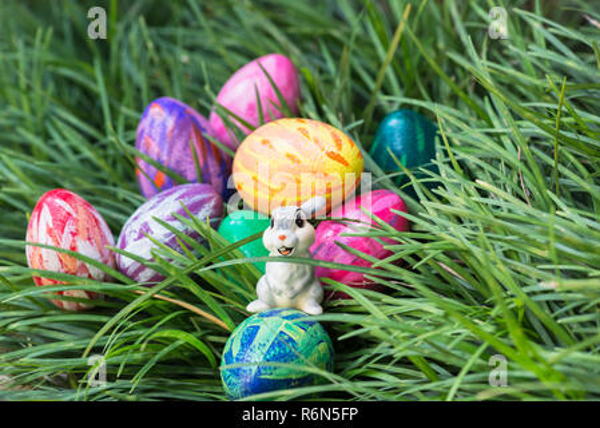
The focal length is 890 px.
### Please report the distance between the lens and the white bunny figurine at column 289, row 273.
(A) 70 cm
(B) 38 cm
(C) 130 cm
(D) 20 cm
B

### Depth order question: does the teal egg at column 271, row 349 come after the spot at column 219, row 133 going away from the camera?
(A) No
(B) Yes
A

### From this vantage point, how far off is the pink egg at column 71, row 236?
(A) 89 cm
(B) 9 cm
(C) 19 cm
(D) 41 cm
D

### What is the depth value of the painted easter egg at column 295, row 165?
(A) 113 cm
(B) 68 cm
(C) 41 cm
C

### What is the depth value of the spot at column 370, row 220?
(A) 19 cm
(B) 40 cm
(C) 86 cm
B

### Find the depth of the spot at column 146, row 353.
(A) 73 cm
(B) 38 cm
B

